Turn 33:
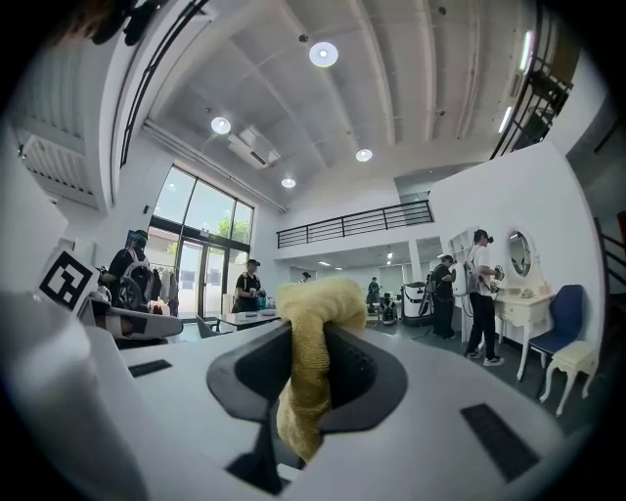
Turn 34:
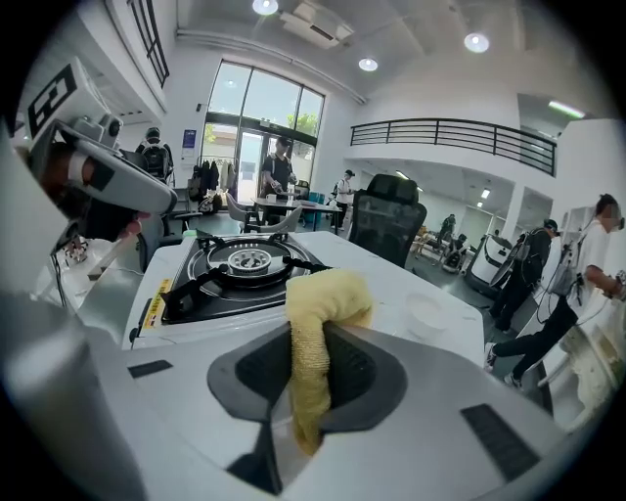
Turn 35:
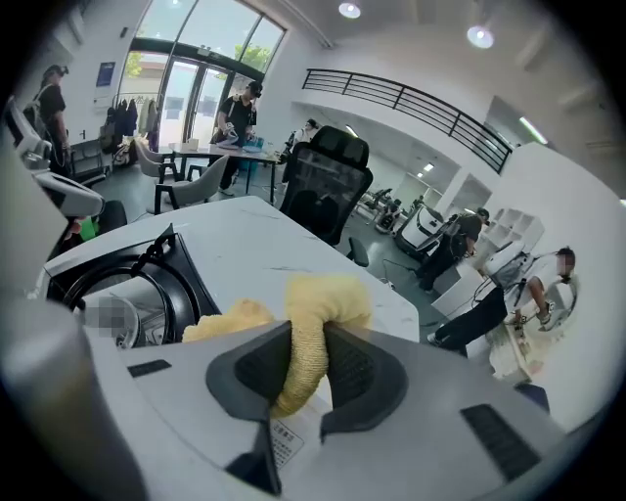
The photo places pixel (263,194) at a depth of 2.54 m.
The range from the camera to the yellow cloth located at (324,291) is 0.11 m.
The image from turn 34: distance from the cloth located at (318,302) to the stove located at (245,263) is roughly 0.17 m
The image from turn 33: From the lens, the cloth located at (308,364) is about 0.08 m away.
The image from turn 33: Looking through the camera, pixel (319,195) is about 6.09 m away.
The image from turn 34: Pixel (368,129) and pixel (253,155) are 3.88 m apart.
